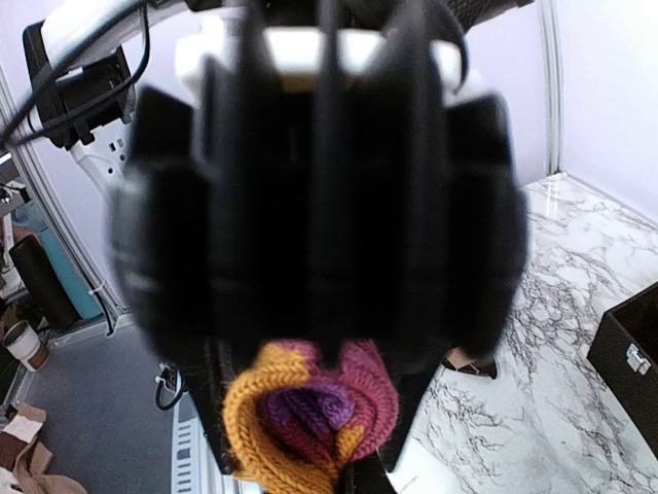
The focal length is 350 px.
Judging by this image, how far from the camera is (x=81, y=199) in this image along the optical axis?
0.531 m

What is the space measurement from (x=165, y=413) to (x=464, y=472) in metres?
0.371

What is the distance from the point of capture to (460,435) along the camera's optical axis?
11.82 inches

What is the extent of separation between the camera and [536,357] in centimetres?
34.3

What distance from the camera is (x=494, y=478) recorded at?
0.825 ft

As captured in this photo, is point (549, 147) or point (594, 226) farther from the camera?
point (549, 147)

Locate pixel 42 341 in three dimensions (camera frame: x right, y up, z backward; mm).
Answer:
(-630, -218, -613)

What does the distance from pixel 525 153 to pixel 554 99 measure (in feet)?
0.484

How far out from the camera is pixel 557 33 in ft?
1.795

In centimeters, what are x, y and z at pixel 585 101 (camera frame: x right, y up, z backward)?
(55.3, 29.9, -55.4)

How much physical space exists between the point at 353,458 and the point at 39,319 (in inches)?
37.74

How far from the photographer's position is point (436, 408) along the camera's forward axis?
33.6 cm

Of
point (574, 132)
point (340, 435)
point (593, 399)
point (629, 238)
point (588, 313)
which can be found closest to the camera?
point (340, 435)

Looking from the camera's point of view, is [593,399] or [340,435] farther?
[593,399]

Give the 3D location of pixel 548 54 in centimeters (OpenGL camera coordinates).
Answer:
(49.9, 41.7, -58.6)

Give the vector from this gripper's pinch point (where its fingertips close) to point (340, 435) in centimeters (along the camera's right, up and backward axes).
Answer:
(0.3, 1.1, 2.5)

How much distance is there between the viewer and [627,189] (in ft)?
1.687

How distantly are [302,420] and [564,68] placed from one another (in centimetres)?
84.3

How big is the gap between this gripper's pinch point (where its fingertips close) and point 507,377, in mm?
333

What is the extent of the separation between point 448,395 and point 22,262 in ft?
2.663

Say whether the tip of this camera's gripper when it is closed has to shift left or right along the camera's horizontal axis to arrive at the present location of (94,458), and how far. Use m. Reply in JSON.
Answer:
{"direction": "left", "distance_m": 0.310}

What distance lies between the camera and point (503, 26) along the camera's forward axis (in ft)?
1.811

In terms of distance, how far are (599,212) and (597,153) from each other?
0.155 m

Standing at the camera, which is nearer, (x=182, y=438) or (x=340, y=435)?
(x=340, y=435)

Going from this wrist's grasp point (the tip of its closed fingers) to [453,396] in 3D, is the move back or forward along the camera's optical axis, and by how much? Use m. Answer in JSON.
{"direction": "forward", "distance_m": 0.247}

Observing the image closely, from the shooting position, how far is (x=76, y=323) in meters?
0.637

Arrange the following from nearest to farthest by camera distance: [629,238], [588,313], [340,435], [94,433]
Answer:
[340,435]
[588,313]
[94,433]
[629,238]
